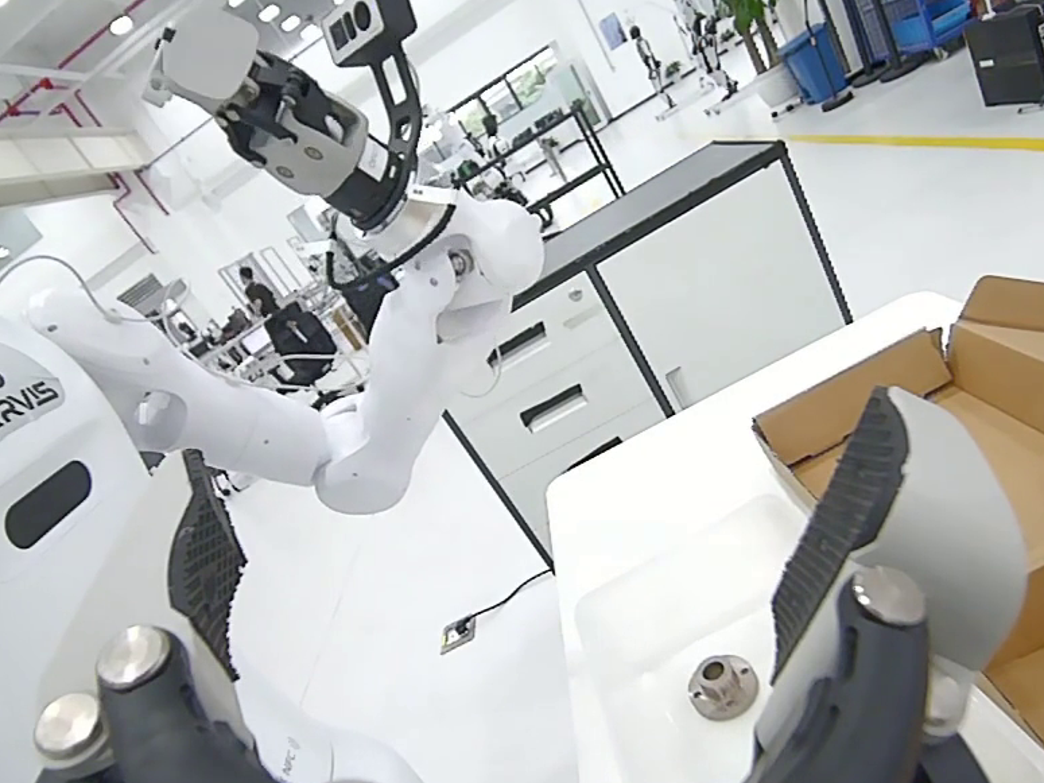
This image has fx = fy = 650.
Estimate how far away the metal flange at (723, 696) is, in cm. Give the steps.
Real span ≈ 4.8 cm
Edges: (723, 655), (723, 721)
Span in pixels = 721 - 655 = 66 px
Depth = focal length · real span / span in pixels = 650 · 4.8 / 66 = 47.3 cm
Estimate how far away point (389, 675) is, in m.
2.009
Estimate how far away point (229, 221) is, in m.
6.137
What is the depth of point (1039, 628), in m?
0.404
